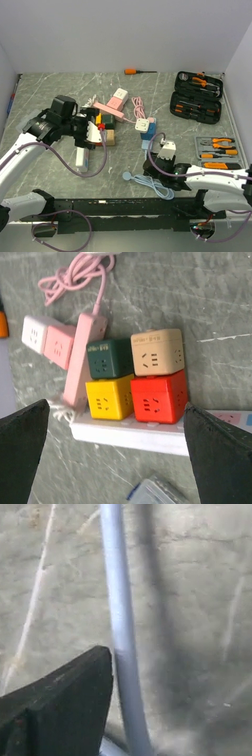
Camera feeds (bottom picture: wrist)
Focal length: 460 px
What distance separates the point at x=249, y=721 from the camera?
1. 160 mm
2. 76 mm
1

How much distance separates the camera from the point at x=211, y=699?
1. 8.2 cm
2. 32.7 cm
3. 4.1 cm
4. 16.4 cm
4

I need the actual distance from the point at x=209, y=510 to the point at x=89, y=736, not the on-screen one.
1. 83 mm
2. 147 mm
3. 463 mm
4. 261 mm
1

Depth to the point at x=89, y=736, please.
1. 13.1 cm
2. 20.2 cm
1

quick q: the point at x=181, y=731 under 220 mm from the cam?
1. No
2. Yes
2

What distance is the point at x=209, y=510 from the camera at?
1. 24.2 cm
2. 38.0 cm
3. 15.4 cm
3

